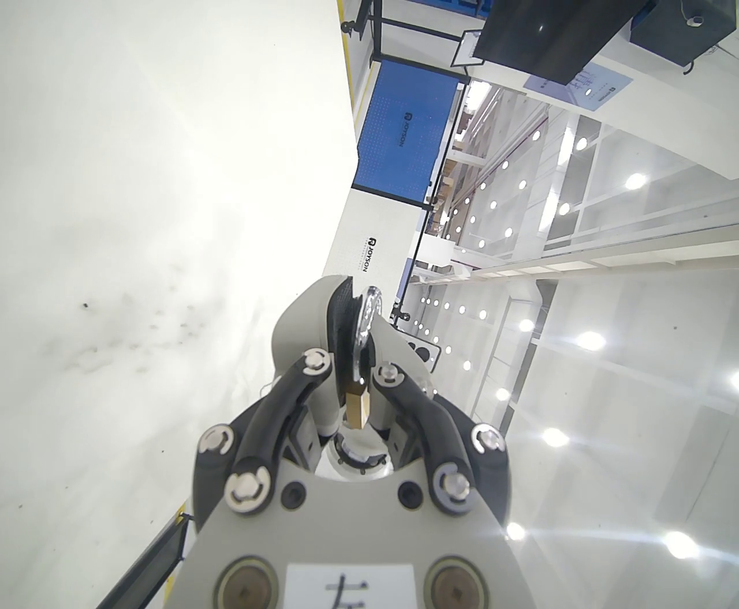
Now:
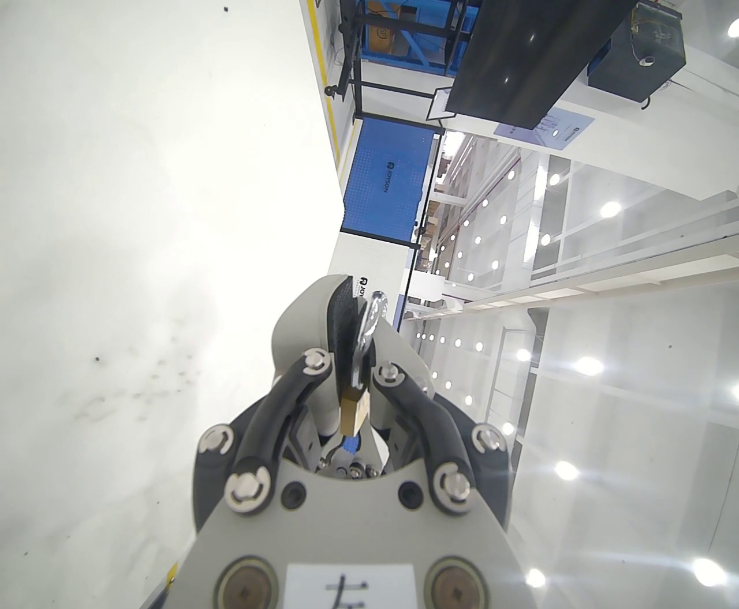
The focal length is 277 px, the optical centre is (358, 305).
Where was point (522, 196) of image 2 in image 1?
[545, 160]
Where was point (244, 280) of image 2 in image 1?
[249, 229]
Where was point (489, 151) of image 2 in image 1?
[515, 107]
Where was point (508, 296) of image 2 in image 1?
[519, 265]
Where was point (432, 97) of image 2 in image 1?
[459, 40]
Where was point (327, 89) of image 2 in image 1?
[343, 24]
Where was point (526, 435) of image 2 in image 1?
[520, 402]
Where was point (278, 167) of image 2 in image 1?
[288, 99]
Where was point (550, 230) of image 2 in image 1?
[570, 199]
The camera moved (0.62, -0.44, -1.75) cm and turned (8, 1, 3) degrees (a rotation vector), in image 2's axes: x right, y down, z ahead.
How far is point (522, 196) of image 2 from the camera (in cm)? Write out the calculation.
Match in image 1: (545, 160)
Lens distortion: small
Without the rotation = (545, 160) rotated by (-8, -1, -3) degrees = (521, 199)
Shift in y = 199 - 196 = 3 px, too small to triangulate
Estimated depth ≈ 478.7 cm
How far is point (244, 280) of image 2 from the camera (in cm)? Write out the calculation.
Match in image 1: (249, 229)
Lens distortion: small
Without the rotation = (249, 229) rotated by (-8, -1, -3) degrees = (244, 275)
Shift in y = 275 - 280 = -5 px, too small to triangulate
Estimated depth ≈ 27.5 cm
